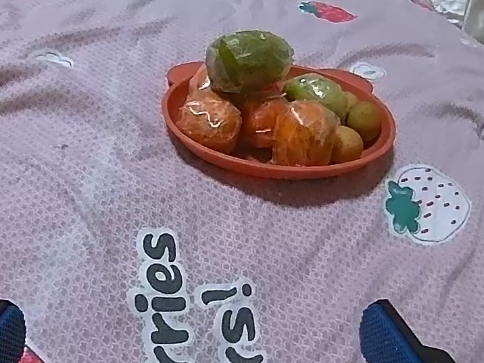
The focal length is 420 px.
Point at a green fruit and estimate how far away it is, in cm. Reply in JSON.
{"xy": [309, 86], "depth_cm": 25.9}
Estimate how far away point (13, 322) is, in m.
0.103
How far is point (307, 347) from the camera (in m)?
0.174
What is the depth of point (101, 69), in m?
0.300
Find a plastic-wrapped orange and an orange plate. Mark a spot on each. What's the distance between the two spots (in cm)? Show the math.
Plastic-wrapped orange: at (305, 132), depth ≈ 22.2 cm
Orange plate: at (181, 74), depth ≈ 30.3 cm
Difference in the image plane ≈ 8.9 cm
Depth difference = 30.3 - 22.2 = 8.1 cm
Distance = sqrt(difference in the image plane^2 + depth difference^2) = sqrt(8.9^2 + 8.1^2) = 12.0 cm
